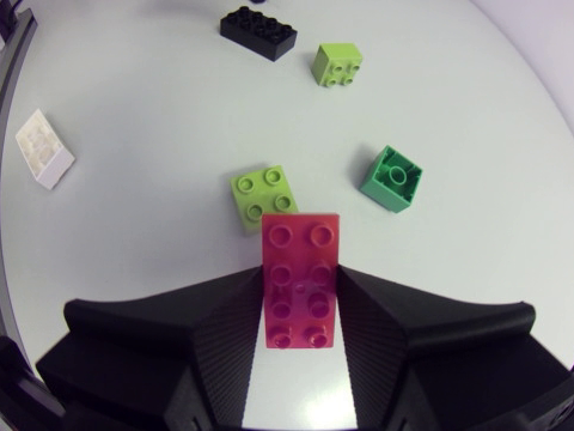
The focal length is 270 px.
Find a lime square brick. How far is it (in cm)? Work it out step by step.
Position in the image: (262, 193)
Edges: (237, 207), (289, 188)
Span in pixels = sqrt((289 - 237)^2 + (207 - 188)^2) = 55 px
True span ≈ 3.1 cm
Distance = focal length * true span / span in pixels = 270 * 3.1 / 55 = 15.2 cm
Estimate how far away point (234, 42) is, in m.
0.208
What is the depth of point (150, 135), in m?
0.165
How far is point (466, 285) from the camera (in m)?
0.180
